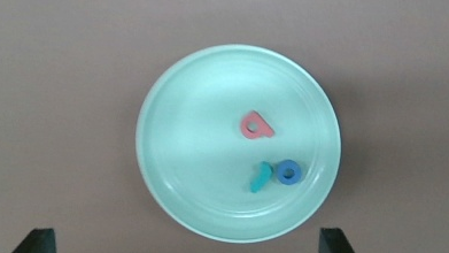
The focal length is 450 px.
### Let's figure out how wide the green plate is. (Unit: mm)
197

